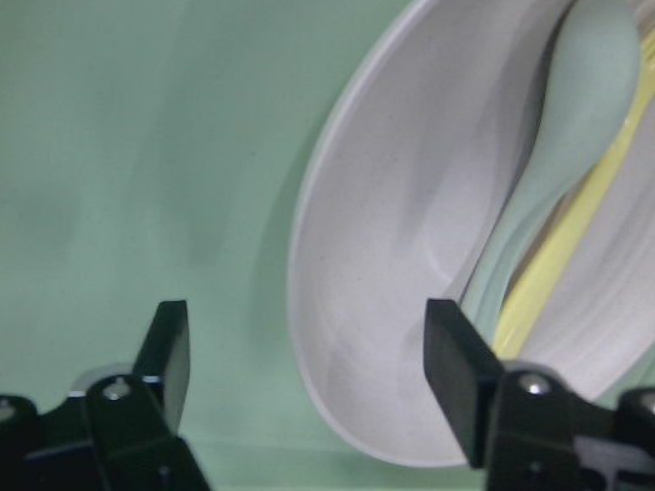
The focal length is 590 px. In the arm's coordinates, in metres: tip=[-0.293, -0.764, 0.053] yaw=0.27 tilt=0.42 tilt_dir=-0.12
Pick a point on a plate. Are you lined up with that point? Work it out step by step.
Plate: pixel (423, 148)
Going straight down, the gripper lands at: (266, 278)
Offset right in the picture ≈ 0.054 m
Offset up in the picture ≈ 0.038 m
Picture right, in the arm's axes = (cos(yaw), sin(yaw)) = (cos(0.27), sin(0.27)) = (0.964, 0.267)
Picture up, in the arm's axes = (-sin(yaw), cos(yaw)) = (-0.267, 0.964)
Move = offset right × picture right + offset up × picture up = 0.054 × (0.964, 0.267) + 0.038 × (-0.267, 0.964) = (0.042, 0.051) m
Goal = tip + move = (-0.293, -0.764) + (0.042, 0.051) = (-0.251, -0.713) m
Length of the move = √(0.042² + 0.051²) = 0.066 m
Lined up (within 0.02 m)? 0.066 ≥ 0.02, so no
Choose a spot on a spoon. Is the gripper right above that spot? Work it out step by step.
Spoon: pixel (593, 81)
Going straight down, the gripper lands at: (266, 278)
Offset right in the picture ≈ 0.105 m
Offset up in the picture ≈ 0.057 m
Picture right, in the arm's axes = (cos(yaw), sin(yaw)) = (cos(0.27), sin(0.27)) = (0.964, 0.267)
Picture up, in the arm's axes = (-sin(yaw), cos(yaw)) = (-0.267, 0.964)
Move = offset right × picture right + offset up × picture up = 0.105 × (0.964, 0.267) + 0.057 × (-0.267, 0.964) = (0.086, 0.083) m
Goal = tip + move = (-0.293, -0.764) + (0.086, 0.083) = (-0.207, -0.681) m
Length of the move = √(0.086² + 0.083²) = 0.120 m
Lined up (within 0.02 m)? 0.120 ≥ 0.02, so no
